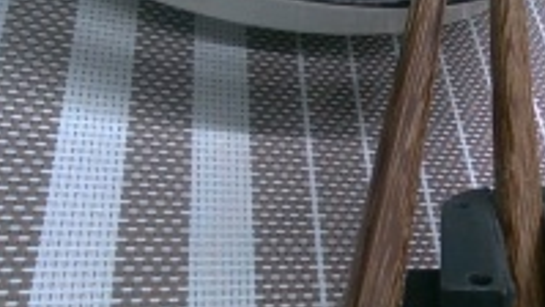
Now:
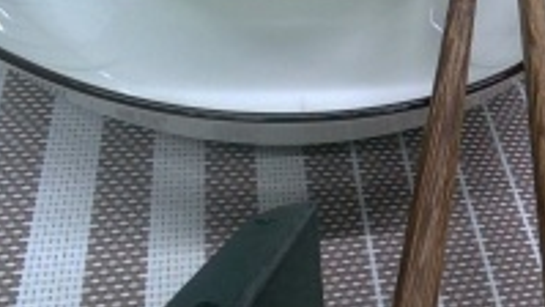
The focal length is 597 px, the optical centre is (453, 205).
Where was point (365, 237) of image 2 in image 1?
[305, 139]
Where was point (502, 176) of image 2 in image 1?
[448, 107]
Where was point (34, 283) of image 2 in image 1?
out of view
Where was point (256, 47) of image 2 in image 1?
out of view
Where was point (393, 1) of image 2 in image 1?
out of view
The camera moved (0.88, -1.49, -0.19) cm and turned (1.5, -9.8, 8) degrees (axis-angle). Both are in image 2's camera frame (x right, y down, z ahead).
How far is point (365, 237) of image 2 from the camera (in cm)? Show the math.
In image 1: (305, 139)
Lens distortion: small
With the camera's turn undone = (305, 139) rotated by (-1.5, 9.8, -8) degrees = (403, 170)
Disparity in y = 170 - 237 = -67 px
Pixels from centre = 170 - 205 = -35 px
Depth = (focal length * move down - pixels from centre * move ahead) / disparity = (597 * (-1.49) - (-35) * (-0.19)) / (-67) = (-889.53 - 6.65) / (-67) = -896.18 / (-67) = 13.4 cm
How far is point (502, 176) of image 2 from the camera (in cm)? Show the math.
In image 1: (448, 107)
Lens distortion: small
With the camera's turn undone = (448, 107) rotated by (-1.5, 9.8, -8) degrees = (538, 116)
Disparity in y = 116 - 176 = -60 px
Pixels from centre = 116 - 205 = -89 px
Depth = (focal length * move down - pixels from centre * move ahead) / disparity = (597 * (-1.49) - (-89) * (-0.19)) / (-60) = (-889.53 - 16.91) / (-60) = -906.44 / (-60) = 15.1 cm
